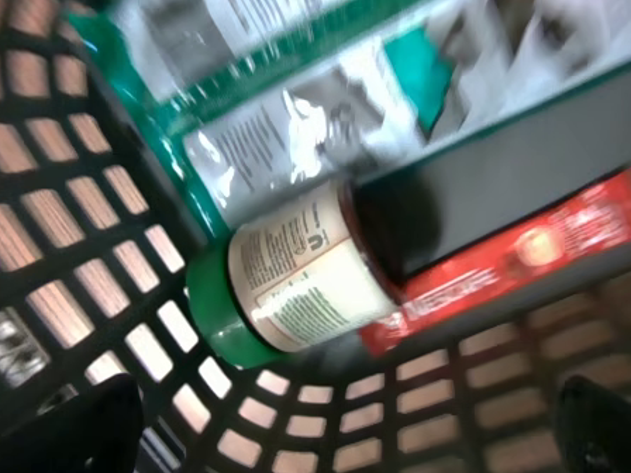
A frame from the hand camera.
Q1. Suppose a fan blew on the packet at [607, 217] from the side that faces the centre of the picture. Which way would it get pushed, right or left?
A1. right

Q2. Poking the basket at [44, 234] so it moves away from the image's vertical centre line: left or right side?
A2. right

